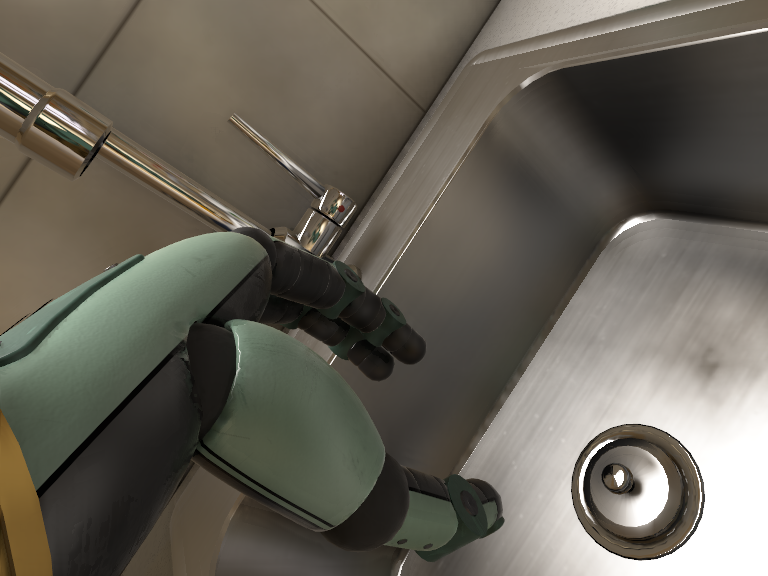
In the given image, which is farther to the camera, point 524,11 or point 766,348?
point 524,11

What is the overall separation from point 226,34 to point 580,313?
39.2cm

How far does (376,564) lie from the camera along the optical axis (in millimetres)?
455

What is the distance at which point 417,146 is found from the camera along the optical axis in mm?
477

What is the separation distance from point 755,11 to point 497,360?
12.04 inches

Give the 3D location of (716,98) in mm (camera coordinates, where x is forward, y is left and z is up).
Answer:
(302, -202, 115)

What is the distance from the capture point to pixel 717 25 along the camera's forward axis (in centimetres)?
27.0

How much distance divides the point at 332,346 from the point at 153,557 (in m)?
0.412

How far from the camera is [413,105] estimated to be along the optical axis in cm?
50.1

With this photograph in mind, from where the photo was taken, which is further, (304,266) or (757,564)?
(757,564)

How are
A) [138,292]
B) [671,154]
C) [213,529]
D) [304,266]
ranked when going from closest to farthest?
[138,292] < [304,266] < [671,154] < [213,529]

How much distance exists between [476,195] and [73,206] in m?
0.326

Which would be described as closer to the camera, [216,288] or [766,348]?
[216,288]

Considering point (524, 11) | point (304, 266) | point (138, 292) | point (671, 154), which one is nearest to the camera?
point (138, 292)

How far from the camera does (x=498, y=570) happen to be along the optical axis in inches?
15.36

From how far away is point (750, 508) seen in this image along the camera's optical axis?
295mm

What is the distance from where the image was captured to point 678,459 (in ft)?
1.099

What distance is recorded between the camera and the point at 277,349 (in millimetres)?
80

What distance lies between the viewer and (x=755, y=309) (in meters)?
0.348

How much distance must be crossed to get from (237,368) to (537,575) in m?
0.378

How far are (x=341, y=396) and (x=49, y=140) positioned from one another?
0.141 meters

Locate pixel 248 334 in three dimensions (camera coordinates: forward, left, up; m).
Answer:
(0.079, 0.022, -0.007)

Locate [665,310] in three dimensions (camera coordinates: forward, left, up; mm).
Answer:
(396, -224, -18)
